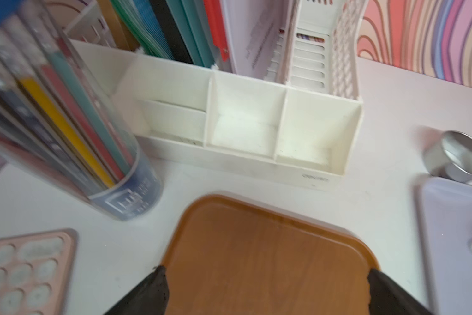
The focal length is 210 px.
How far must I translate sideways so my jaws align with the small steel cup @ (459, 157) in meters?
About 0.268 m right, I think.
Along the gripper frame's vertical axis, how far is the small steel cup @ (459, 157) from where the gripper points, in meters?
The up/down offset of the small steel cup @ (459, 157) from the tool axis, in the tool frame, is 0.035 m down.
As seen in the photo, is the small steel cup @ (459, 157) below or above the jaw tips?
In the photo, the small steel cup @ (459, 157) is above the jaw tips.
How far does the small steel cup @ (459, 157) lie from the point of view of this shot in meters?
The small steel cup @ (459, 157) sits about 0.290 m away.
